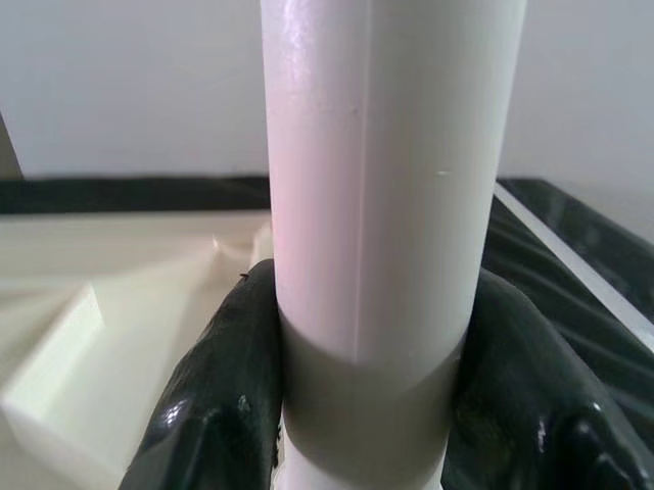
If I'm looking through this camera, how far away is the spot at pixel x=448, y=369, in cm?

6.7 cm.

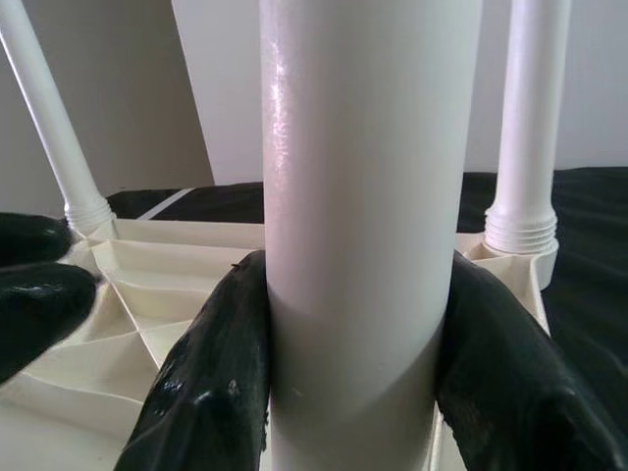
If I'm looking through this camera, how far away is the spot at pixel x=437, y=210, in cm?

6.4 cm.

